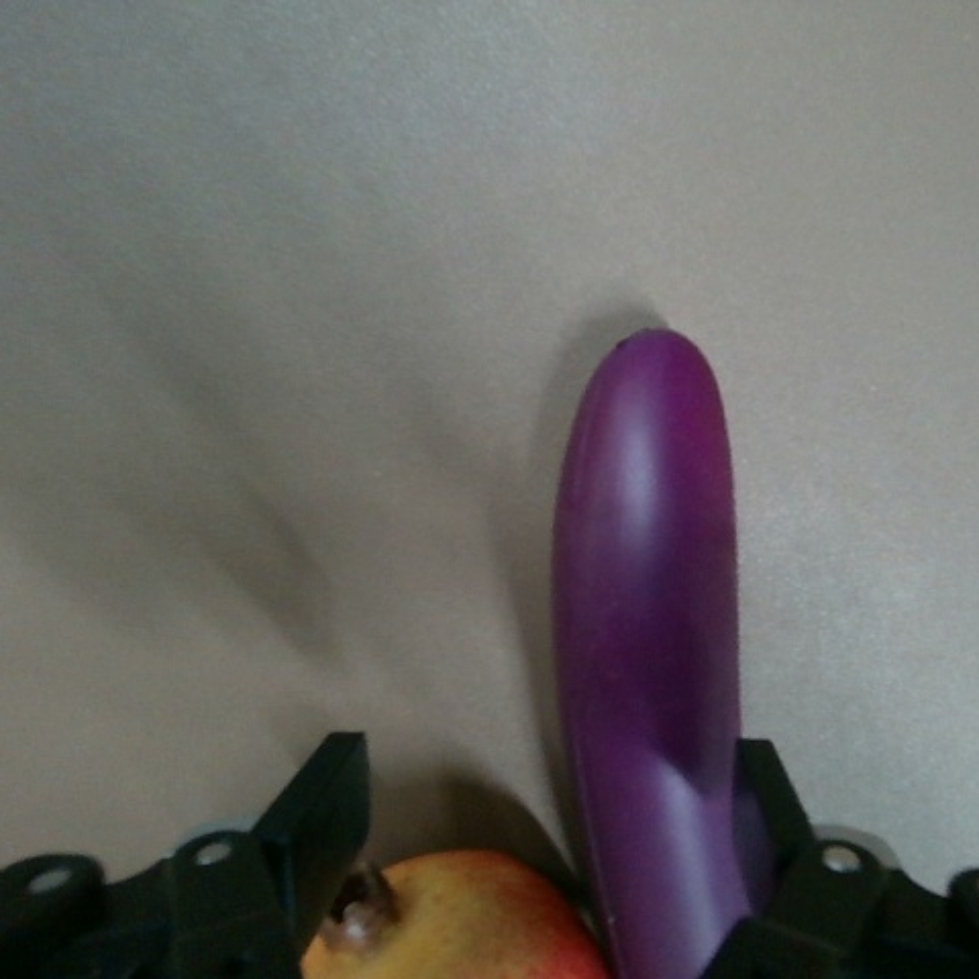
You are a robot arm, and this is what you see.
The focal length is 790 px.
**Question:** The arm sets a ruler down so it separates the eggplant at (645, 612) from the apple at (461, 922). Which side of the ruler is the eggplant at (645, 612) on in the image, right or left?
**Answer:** Right.

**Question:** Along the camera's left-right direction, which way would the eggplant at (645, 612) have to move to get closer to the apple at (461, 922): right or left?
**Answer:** Left.

